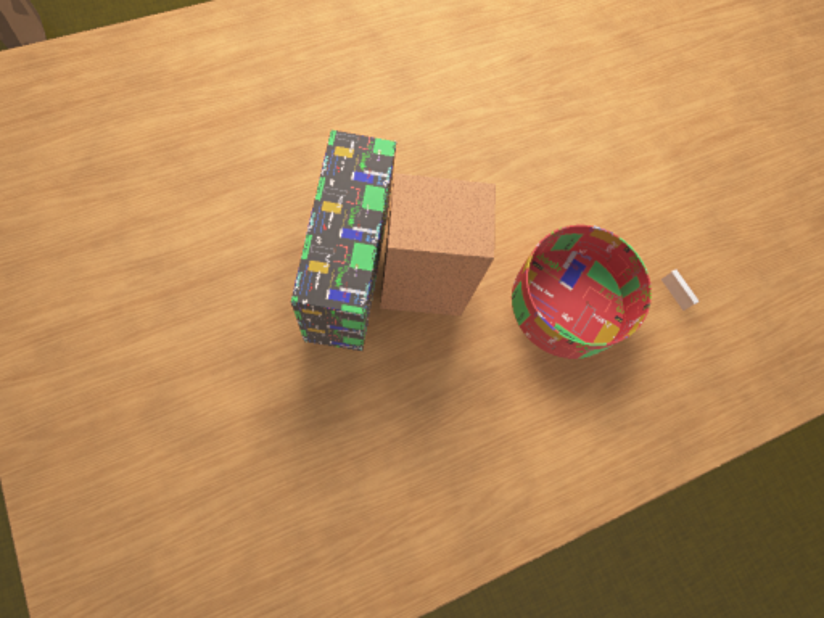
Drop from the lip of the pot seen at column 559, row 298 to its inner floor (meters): 0.069
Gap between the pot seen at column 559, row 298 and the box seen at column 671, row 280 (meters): 0.063
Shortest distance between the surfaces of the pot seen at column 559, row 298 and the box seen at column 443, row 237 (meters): 0.064
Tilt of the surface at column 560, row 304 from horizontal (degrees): 0
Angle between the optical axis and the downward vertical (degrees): 19
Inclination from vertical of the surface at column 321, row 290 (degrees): 90
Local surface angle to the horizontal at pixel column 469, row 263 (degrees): 88
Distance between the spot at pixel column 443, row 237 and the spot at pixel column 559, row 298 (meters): 0.256
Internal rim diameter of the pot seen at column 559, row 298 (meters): 0.151
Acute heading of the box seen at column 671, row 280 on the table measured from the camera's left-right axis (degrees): 61
